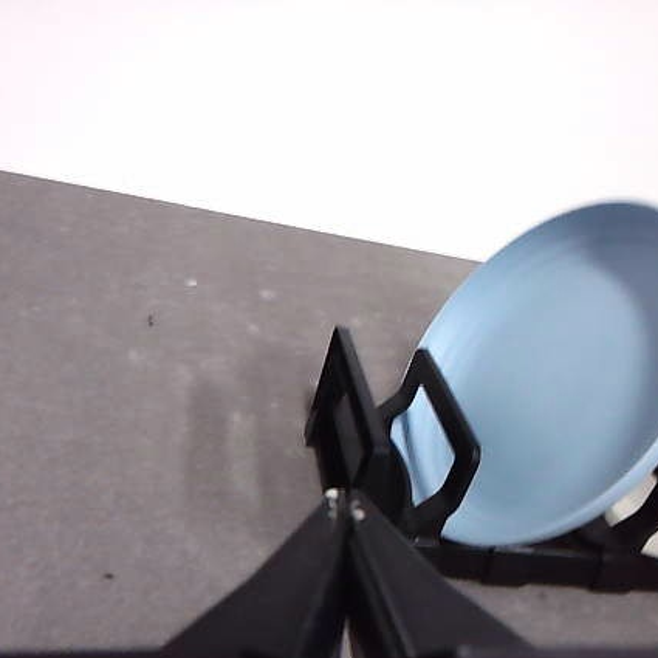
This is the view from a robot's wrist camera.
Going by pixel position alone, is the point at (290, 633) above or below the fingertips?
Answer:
Below.
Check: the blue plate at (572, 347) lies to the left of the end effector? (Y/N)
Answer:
N
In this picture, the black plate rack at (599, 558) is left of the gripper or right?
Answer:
Right.
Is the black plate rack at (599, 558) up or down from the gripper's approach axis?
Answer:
Down.
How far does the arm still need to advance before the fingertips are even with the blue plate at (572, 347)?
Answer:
Approximately 25.5 centimetres.
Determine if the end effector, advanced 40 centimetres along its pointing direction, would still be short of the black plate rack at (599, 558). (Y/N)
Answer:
N
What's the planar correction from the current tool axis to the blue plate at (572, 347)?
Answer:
Right: 12.6 centimetres, down: 5.2 centimetres.
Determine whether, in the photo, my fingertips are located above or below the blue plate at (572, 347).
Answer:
Below.
